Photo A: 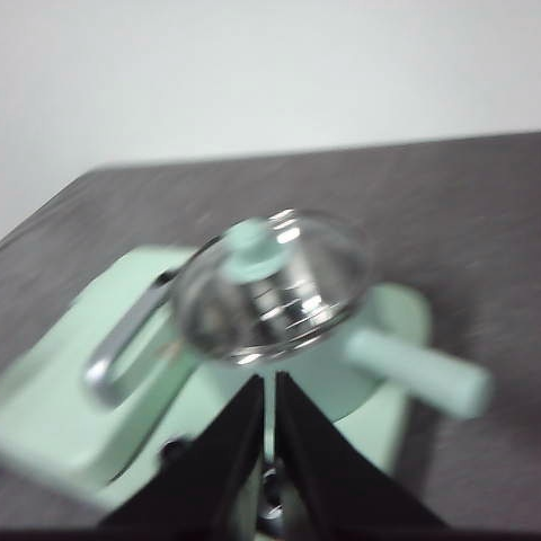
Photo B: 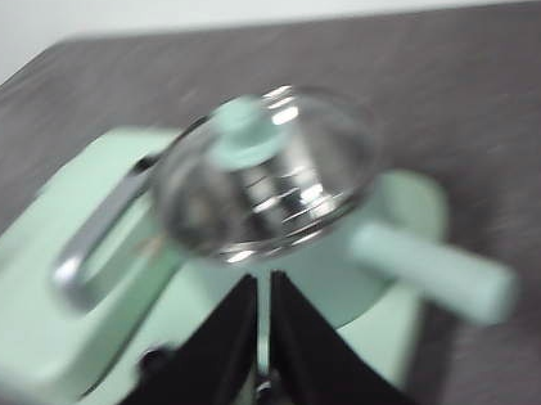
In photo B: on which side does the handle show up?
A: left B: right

B

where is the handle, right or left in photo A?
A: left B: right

B

